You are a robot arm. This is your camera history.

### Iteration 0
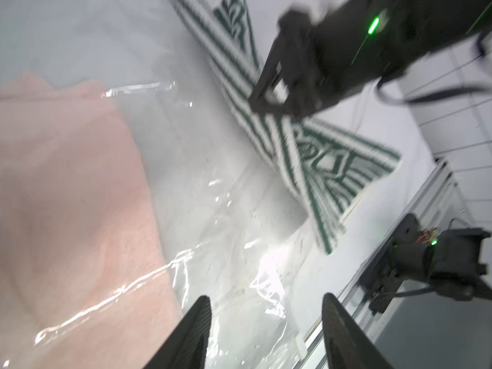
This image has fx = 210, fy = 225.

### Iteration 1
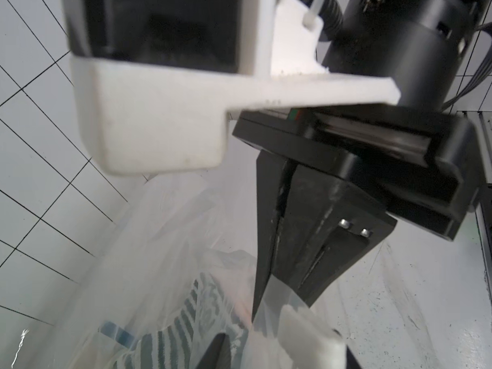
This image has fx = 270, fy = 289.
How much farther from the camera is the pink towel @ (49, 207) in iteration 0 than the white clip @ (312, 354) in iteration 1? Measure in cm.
12.7
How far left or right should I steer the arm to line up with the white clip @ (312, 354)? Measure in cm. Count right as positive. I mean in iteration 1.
+1.3
